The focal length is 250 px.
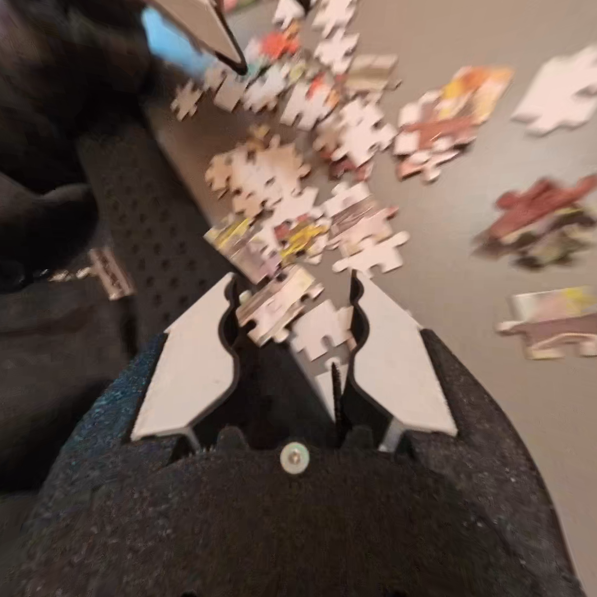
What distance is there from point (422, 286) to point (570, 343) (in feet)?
0.239

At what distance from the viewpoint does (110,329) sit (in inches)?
11.00

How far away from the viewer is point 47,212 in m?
0.285

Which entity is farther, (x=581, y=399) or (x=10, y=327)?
(x=10, y=327)

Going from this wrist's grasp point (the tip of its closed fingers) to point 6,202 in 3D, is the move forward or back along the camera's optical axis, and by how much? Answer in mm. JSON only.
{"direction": "forward", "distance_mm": 99}

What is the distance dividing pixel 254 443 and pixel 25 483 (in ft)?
0.597

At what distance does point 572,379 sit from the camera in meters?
0.124

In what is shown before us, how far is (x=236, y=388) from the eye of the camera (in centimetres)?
7.1

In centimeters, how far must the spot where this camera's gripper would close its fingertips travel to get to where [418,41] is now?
18.9

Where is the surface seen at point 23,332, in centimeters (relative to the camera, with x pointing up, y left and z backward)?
(-3.4, 27.1, -24.7)

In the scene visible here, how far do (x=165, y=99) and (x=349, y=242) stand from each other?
285 mm

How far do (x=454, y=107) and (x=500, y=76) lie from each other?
27mm

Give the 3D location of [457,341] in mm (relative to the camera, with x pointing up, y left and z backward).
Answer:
(-25, -92, -145)

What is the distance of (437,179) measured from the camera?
0.160 metres

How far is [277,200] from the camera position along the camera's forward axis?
207mm

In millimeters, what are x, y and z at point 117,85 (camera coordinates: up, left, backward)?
(241, 206, -284)

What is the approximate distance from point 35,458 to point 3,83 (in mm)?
353

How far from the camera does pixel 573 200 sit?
0.411ft

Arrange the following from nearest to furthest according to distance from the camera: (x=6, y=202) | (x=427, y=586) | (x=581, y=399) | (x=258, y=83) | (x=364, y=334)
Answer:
(x=427, y=586) → (x=364, y=334) → (x=581, y=399) → (x=258, y=83) → (x=6, y=202)

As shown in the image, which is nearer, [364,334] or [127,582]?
[127,582]

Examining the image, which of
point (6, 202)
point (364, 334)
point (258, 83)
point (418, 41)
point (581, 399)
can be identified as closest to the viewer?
point (364, 334)

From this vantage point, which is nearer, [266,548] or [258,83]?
[266,548]

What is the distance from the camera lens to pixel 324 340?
176mm

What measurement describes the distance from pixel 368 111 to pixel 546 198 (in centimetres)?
12.7

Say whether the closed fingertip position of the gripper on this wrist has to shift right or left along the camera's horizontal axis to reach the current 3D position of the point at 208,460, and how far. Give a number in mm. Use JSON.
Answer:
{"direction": "left", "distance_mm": 17}

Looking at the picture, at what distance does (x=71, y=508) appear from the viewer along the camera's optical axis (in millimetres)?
48

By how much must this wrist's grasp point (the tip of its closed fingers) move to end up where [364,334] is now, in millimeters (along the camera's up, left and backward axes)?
(-29, -26, 59)
